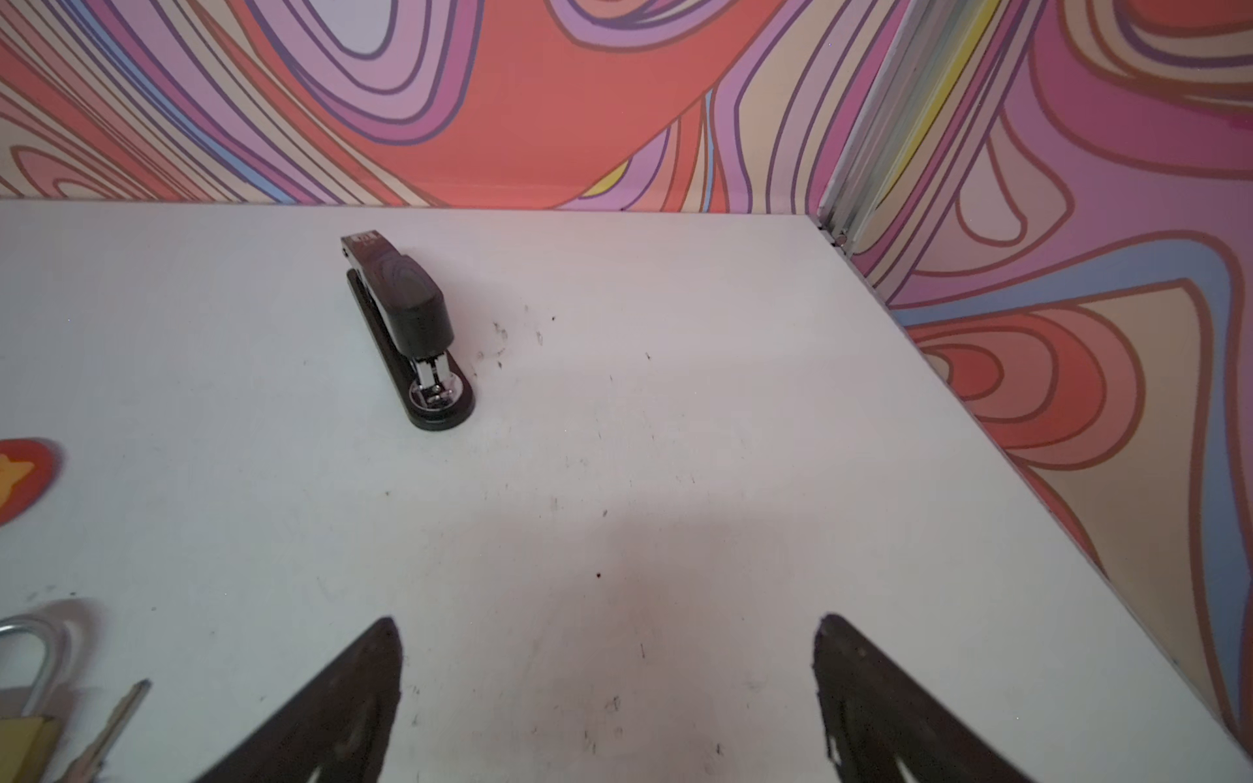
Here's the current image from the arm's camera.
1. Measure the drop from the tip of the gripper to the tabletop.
The tips are 0.099 metres up.
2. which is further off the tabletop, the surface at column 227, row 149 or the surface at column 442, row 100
The surface at column 442, row 100 is higher.
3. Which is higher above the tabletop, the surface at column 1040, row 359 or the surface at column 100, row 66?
It's the surface at column 100, row 66.
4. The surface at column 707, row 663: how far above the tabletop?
It's 0.000 metres up.
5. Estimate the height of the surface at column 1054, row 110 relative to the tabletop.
Its height is 0.125 metres.
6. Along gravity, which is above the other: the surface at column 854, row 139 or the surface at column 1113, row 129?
The surface at column 1113, row 129 is higher.
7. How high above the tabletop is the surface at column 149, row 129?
Its height is 0.038 metres.
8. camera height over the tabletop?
The camera is at 0.203 metres.
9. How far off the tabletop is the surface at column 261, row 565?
Its height is 0.000 metres.
